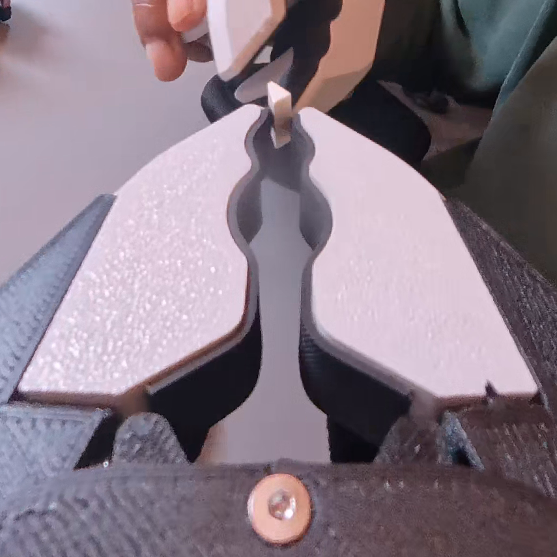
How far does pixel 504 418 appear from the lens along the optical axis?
6.7 centimetres

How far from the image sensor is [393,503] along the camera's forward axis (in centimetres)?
5.7

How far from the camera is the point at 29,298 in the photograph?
3.11 inches

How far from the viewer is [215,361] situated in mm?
73

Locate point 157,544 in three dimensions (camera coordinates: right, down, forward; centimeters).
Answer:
(-1.1, 2.2, 5.5)

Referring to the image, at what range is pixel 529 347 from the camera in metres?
0.074

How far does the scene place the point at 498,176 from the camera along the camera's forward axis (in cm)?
30.5

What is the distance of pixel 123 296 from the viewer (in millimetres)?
79

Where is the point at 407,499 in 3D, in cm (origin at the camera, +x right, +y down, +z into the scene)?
(1.3, 2.0, 5.7)

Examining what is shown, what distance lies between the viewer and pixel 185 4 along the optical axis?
0.511 ft

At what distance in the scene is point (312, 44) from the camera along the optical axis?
157mm

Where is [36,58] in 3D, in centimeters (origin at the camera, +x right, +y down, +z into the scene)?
(-15.2, -14.0, 30.9)
